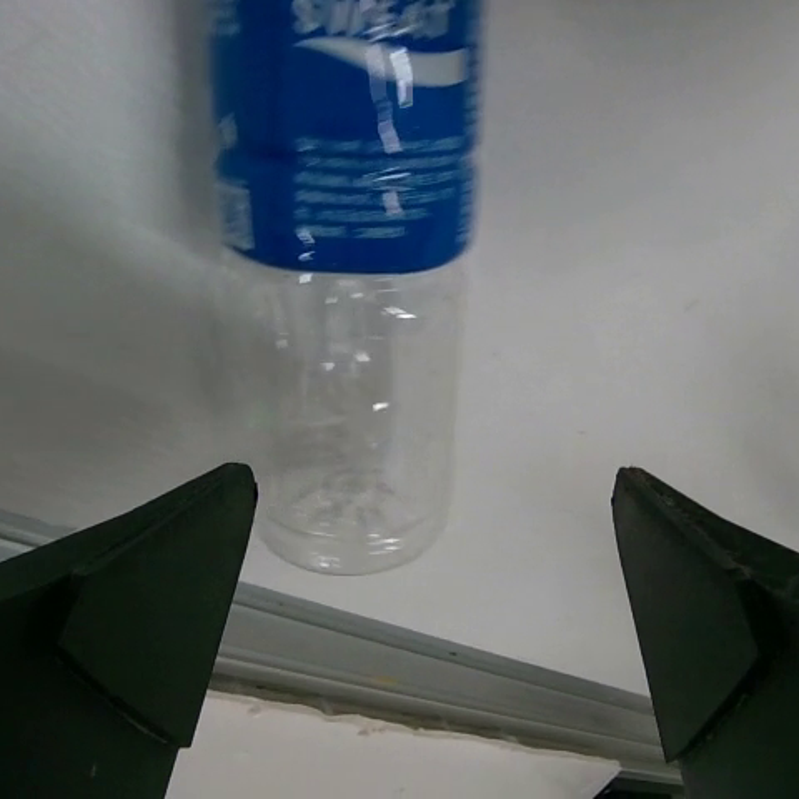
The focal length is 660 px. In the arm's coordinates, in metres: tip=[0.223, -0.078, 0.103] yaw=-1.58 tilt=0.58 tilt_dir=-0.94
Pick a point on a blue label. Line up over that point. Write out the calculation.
Blue label: at (345, 99)
Spot straight below the gripper: (311, 330)
Gap right in the picture ≈ -0.002 m
Gap up in the picture ≈ 0.077 m
Picture right, in the arm's axes = (cos(yaw), sin(yaw)) = (cos(-1.58), sin(-1.58)) = (-0.009, -1.000)
Picture up, in the arm's axes = (-sin(yaw), cos(yaw)) = (1.000, -0.009)
Move = gap right · picture right + gap up · picture up = -0.002 · (-0.009, -1.000) + 0.077 · (1.000, -0.009) = (0.077, 0.001) m
Goal = tip + move = (0.223, -0.078) + (0.077, 0.001) = (0.300, -0.077) m
Length of the move = √(0.077² + 0.001²) = 0.077 m
Lined up to begin with (within 0.02 m)? 0.077 ≥ 0.02, so no
